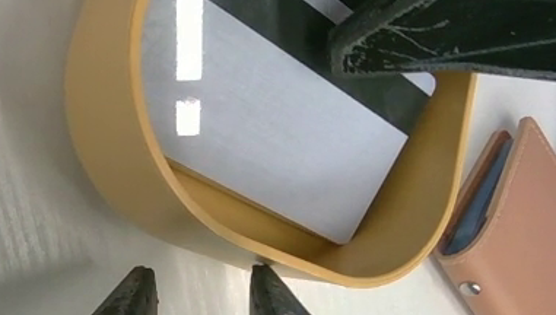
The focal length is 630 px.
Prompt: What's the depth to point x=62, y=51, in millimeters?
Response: 152

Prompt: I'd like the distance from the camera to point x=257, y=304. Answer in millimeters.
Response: 118

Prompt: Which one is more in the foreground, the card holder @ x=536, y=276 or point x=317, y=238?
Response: point x=317, y=238

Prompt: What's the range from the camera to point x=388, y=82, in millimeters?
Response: 177

